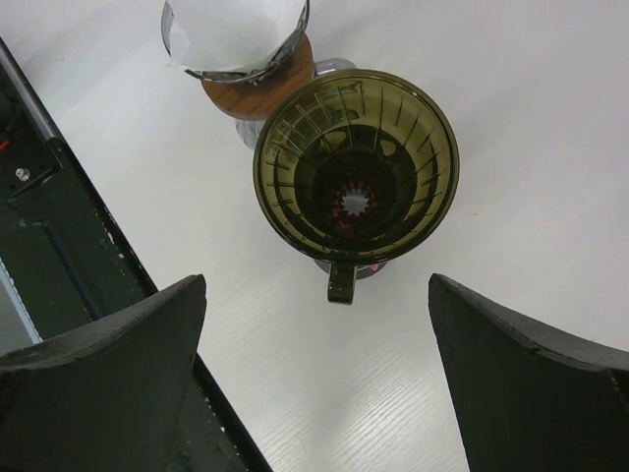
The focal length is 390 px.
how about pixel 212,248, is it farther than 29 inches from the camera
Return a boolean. False
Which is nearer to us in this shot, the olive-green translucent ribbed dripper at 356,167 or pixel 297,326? olive-green translucent ribbed dripper at 356,167
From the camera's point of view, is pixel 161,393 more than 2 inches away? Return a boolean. True
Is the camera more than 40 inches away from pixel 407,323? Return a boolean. False
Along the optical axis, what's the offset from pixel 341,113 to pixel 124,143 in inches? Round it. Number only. 8
